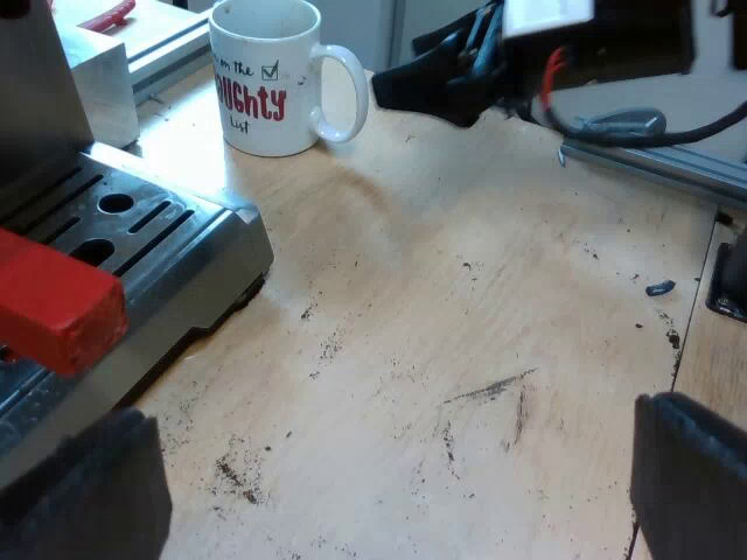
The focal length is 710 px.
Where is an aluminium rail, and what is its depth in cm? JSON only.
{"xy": [654, 158], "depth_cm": 58.2}
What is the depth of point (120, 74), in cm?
50.5
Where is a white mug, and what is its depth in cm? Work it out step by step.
Pixel: (266, 76)
Opposite edges: (217, 82), (359, 65)
Apparent size = √((359 − 217)² + (82 − 65)²) = 143 px
Real size ≈ 10.6 cm
Depth = focal length × real size ÷ apparent size = 710 × 10.6 ÷ 143 = 52.6 cm
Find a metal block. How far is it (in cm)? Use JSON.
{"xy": [102, 82], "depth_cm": 49.1}
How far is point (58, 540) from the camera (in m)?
0.088
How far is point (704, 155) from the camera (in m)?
0.592
